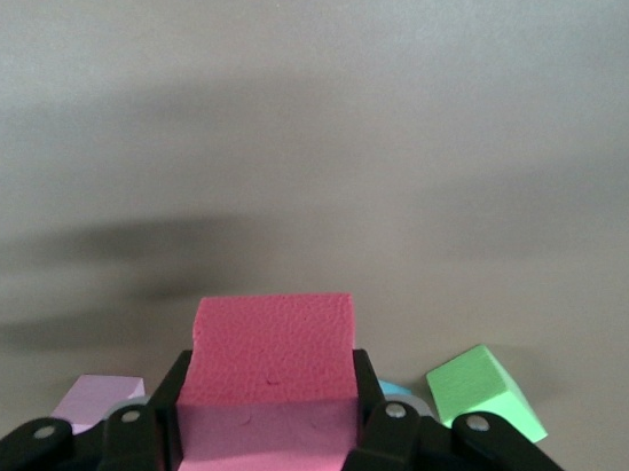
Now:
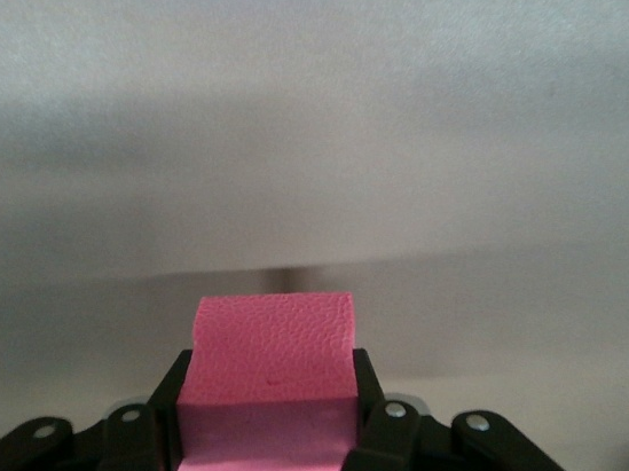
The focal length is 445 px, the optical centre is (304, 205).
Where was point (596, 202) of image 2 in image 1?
[262, 247]
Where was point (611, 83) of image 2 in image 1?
[251, 185]
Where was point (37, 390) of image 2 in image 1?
out of view
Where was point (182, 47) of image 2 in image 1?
[27, 179]
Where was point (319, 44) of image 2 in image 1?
[94, 174]
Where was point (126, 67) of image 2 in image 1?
[1, 190]
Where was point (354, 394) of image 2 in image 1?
on the gripper
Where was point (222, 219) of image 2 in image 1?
[64, 263]
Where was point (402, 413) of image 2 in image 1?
on the gripper
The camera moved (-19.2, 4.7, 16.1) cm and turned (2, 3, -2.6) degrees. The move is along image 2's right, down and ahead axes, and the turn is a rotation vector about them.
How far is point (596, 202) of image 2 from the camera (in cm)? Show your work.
Match in image 1: (262, 247)
Lens distortion: small
Without the rotation = (262, 247) rotated by (-2, -3, 2.6) degrees = (236, 261)
Parallax in x = 236 - 596 = -360 px
Pixels from centre = 236 - 304 = -68 px
Depth = (focal length * move right - pixels from centre * move ahead) / parallax = (445 * (-19.2) - (-68) * 16.1) / (-360) = (-8544 - (-1094.8)) / (-360) = -7449.2 / (-360) = 20.7 cm
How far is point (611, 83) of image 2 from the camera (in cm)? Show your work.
Match in image 1: (251, 185)
Lens distortion: small
Without the rotation = (251, 185) rotated by (-2, -3, 2.6) degrees = (228, 198)
Parallax in x = 228 - 611 = -383 px
Pixels from centre = 228 - 304 = -76 px
Depth = (focal length * move right - pixels from centre * move ahead) / parallax = (445 * (-19.2) - (-76) * 16.1) / (-383) = (-8544 - (-1223.6)) / (-383) = -7320.4 / (-383) = 19.1 cm
